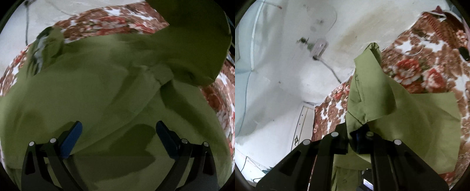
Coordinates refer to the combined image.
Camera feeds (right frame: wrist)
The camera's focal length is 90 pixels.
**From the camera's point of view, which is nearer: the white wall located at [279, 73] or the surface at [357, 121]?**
the surface at [357, 121]

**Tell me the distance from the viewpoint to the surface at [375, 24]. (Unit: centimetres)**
44.7 centimetres

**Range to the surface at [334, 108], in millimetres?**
898 millimetres

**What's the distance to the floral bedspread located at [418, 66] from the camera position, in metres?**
0.372 metres

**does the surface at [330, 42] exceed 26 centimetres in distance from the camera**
yes

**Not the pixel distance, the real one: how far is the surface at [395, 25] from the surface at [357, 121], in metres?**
0.660 metres

